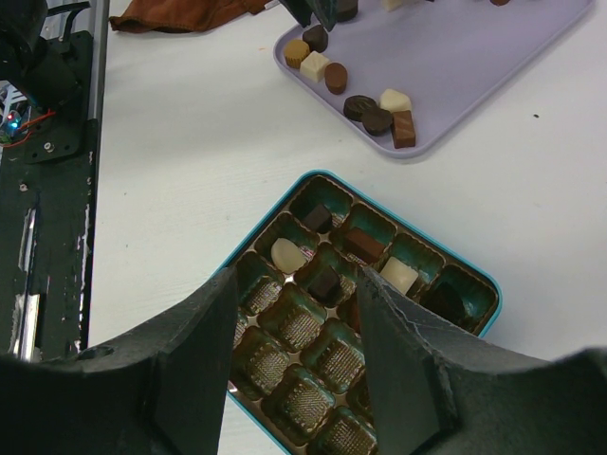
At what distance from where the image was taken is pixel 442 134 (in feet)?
1.307

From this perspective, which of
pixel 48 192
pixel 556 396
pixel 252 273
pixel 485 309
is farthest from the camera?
pixel 48 192

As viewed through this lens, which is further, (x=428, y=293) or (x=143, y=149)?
(x=143, y=149)

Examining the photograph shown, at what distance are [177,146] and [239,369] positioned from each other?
253 mm

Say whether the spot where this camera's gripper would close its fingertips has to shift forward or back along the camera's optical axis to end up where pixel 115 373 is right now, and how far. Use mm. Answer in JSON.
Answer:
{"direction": "back", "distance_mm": 98}

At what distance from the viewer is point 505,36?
439 millimetres

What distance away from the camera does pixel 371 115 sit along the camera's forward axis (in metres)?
0.402

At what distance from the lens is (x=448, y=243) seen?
36.3cm

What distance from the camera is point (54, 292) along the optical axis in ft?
1.311

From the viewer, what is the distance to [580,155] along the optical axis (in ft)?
1.235

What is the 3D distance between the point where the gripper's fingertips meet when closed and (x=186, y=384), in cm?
7.2

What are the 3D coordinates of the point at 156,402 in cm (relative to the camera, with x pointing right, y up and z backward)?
(-2.3, -2.8, -6.5)

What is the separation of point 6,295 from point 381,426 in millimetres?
438

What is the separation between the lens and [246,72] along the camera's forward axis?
0.478 metres

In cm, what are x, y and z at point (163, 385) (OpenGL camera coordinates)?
(-2.3, -2.6, -6.8)

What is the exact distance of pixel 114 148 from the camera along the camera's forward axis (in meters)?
0.462

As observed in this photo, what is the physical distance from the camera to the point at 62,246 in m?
0.419

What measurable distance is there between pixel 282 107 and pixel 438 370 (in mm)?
418

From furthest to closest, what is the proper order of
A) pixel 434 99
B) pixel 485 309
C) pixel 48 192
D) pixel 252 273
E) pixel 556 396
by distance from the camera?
pixel 48 192 → pixel 434 99 → pixel 252 273 → pixel 485 309 → pixel 556 396

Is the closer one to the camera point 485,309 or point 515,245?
point 485,309

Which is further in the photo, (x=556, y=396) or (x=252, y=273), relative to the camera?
(x=252, y=273)

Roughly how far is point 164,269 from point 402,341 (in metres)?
0.348

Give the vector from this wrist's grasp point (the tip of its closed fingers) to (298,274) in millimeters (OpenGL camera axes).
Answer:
(-2, -20, -177)

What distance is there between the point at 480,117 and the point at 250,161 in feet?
0.772

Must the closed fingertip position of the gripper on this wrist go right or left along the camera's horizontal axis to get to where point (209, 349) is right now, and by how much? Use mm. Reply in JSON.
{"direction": "left", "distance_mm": 20}

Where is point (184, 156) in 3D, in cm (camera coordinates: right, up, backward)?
(-12.9, 7.6, -44.3)
